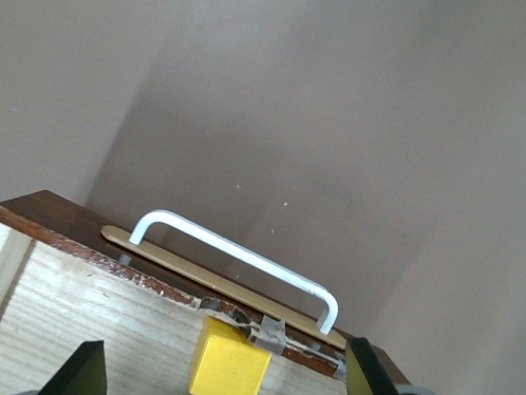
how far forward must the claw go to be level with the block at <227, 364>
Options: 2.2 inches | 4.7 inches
4.7 inches
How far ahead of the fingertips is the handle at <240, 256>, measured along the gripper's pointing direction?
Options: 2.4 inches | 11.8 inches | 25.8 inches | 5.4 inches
5.4 inches
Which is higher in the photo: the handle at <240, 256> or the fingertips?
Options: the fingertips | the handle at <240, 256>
the handle at <240, 256>
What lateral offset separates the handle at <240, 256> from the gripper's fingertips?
0.1 inches to the right
